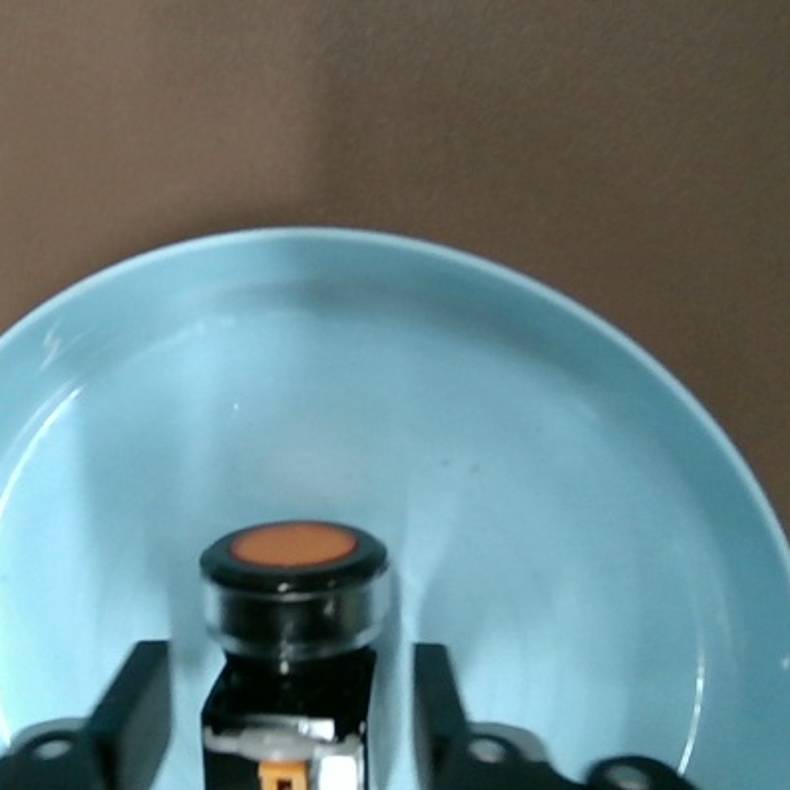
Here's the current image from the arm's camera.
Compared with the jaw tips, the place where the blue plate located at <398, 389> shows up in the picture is higher.
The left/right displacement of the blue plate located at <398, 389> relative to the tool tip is 0.02 m right.
